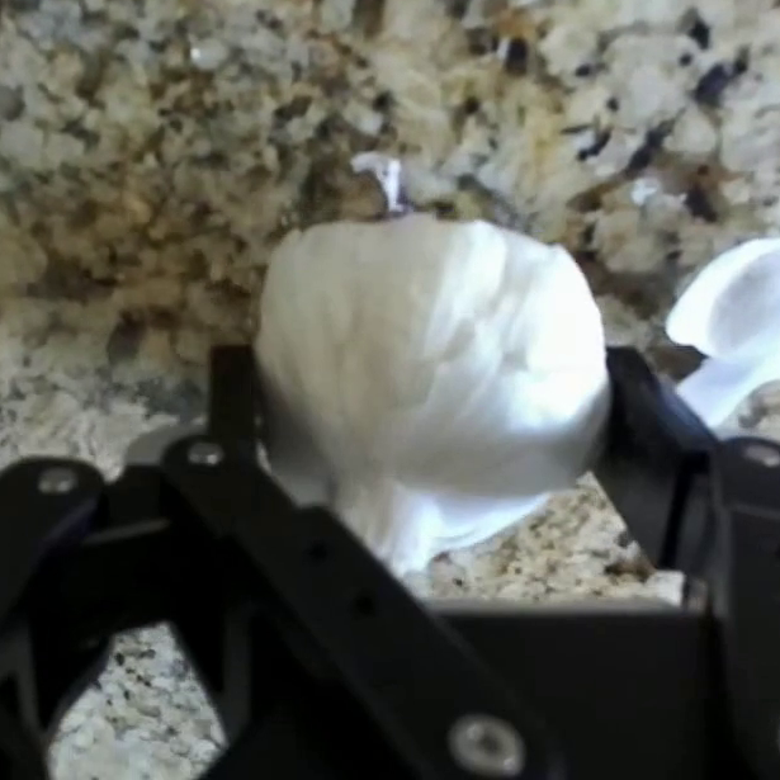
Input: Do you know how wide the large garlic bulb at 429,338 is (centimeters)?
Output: 5.2 centimeters
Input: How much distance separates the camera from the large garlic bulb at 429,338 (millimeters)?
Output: 133 millimeters
